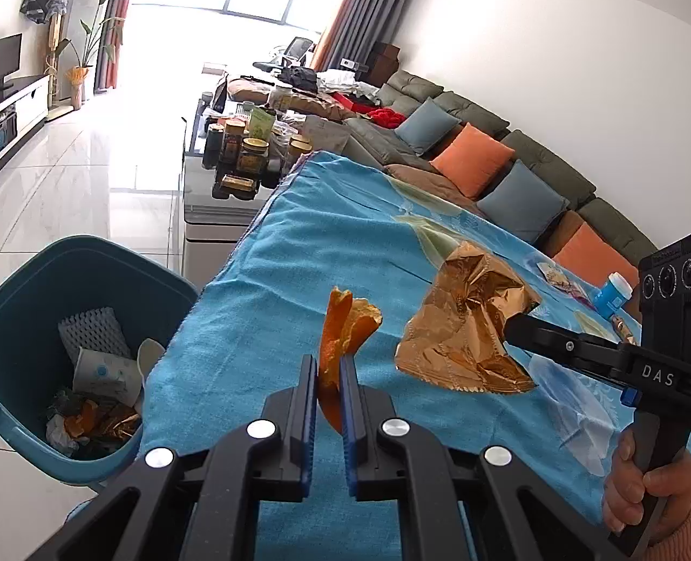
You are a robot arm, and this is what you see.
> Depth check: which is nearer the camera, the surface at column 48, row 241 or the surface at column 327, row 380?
The surface at column 327, row 380
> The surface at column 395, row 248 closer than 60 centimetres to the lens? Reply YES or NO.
YES
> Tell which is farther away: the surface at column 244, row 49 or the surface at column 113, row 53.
The surface at column 244, row 49
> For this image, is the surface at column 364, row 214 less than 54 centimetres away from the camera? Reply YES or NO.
YES
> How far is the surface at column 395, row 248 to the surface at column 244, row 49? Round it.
465 centimetres
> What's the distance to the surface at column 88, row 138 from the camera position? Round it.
154 centimetres
